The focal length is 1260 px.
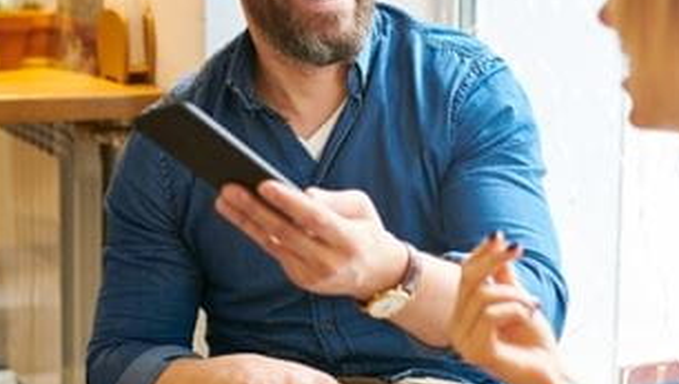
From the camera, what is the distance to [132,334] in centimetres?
147

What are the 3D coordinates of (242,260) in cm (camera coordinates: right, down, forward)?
(-11, 8, 150)

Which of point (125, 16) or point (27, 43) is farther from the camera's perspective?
point (27, 43)

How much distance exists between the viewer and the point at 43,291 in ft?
9.05

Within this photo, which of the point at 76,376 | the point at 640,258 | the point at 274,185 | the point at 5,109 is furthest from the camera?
the point at 76,376

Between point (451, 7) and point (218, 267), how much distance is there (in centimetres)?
73

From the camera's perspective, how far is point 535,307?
933 millimetres

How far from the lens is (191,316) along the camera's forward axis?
1523 millimetres

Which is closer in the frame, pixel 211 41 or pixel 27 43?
pixel 211 41

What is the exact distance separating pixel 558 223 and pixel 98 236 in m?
0.87

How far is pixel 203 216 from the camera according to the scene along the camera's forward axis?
1.50 m

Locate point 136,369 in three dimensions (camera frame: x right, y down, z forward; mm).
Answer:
(-220, 193, 1396)

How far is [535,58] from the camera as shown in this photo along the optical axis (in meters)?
1.99

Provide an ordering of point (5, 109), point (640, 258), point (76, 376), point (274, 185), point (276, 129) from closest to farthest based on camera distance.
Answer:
point (274, 185), point (276, 129), point (640, 258), point (5, 109), point (76, 376)

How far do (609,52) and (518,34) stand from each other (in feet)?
0.58

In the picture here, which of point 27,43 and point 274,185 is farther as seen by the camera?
point 27,43

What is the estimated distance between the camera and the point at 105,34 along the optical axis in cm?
231

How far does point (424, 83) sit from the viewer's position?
153 centimetres

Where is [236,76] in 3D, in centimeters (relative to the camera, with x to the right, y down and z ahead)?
(-12, -14, 153)

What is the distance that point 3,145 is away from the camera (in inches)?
121

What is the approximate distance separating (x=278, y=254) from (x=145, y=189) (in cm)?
39

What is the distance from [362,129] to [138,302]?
1.08 feet

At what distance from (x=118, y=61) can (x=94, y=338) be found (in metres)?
0.89
